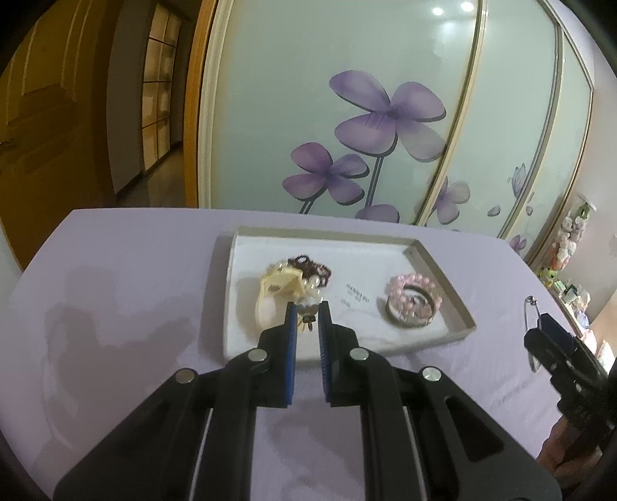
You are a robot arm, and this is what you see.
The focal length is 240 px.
the point at (492, 220)/the point at (195, 258) farther from lens: The point at (492, 220).
foreground pick, the point at (188, 260) vs the point at (175, 169): The point at (188, 260).
less depth (the point at (434, 216) vs the point at (304, 205)): The point at (304, 205).
range to the point at (408, 351): 0.222 m.
spatial distance the point at (175, 169) to the point at (195, 258): 2.751 m.
